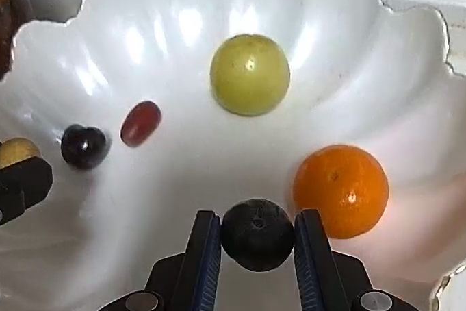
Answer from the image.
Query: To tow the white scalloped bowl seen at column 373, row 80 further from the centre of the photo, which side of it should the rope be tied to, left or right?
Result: right
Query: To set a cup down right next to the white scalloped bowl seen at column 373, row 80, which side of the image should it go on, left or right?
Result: right
